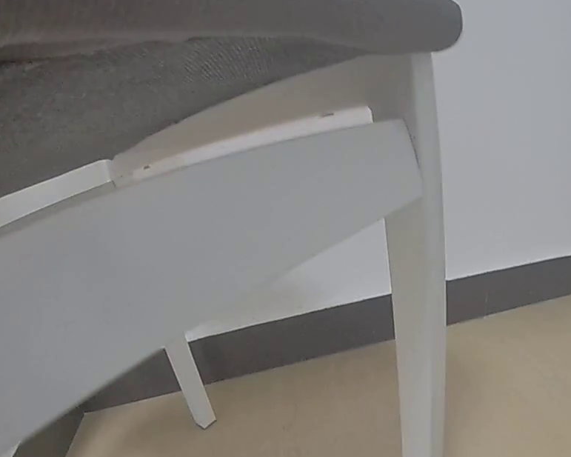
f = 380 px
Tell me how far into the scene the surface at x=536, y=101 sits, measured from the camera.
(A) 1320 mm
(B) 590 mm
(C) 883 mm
B
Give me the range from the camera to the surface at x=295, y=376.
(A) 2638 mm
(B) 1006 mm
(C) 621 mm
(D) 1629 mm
C
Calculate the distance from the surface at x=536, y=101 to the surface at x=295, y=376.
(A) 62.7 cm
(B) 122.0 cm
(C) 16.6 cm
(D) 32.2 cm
A
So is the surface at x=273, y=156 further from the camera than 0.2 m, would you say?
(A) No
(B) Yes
A
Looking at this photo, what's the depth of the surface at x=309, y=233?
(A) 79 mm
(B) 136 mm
B
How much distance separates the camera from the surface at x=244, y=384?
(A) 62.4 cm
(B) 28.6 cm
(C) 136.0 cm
A
